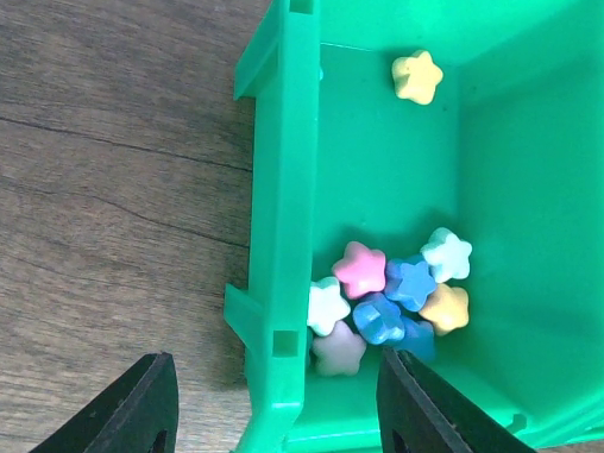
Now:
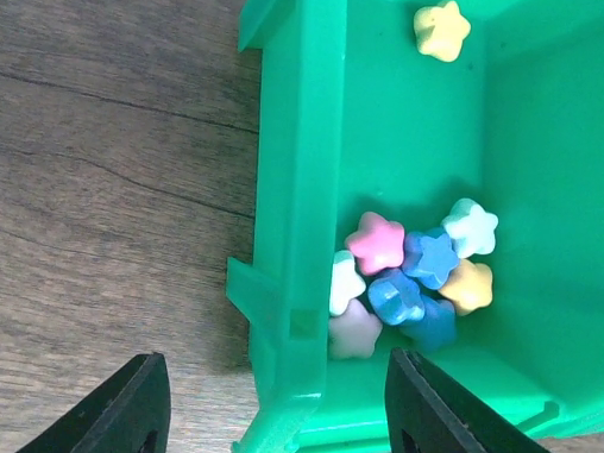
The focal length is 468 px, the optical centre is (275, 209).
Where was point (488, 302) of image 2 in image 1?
[464, 323]
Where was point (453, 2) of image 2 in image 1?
[426, 53]
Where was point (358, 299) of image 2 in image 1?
[344, 320]
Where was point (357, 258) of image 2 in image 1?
[342, 283]
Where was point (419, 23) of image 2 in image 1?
[396, 71]
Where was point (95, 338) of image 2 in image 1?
[106, 357]
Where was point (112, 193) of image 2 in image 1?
[122, 227]
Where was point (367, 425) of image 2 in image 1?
[352, 434]
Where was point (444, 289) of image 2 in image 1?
[423, 311]
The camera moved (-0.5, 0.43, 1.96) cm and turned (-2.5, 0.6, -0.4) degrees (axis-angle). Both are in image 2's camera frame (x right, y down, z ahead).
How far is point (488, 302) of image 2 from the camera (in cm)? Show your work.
Match in image 1: (464, 323)
Lens distortion: small
Without the rotation = (464, 323) rotated by (2.5, -0.6, 0.4) degrees = (456, 302)
Parallax in x = 456 - 488 = -32 px
Pixels from centre = 456 - 275 = 181 px
Depth = (focal length * move right - pixels from centre * move ahead) / parallax = (468 * (-0.5) - 181 * 1.96) / (-32) = (-234 - 354.76) / (-32) = -588.76 / (-32) = 18.4 cm
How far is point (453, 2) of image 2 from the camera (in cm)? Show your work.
Match in image 1: (426, 53)
Lens distortion: small
Without the rotation = (426, 53) rotated by (2.5, -0.6, 0.4) degrees = (424, 32)
Parallax in y = 32 - 2 = 30 px
Pixels from centre = 32 - 209 = -177 px
Depth = (focal length * move down - pixels from centre * move ahead) / parallax = (468 * 0.43 - (-177) * 1.96) / 30 = (201.24 - (-346.92)) / 30 = 548.16 / 30 = 18.3 cm
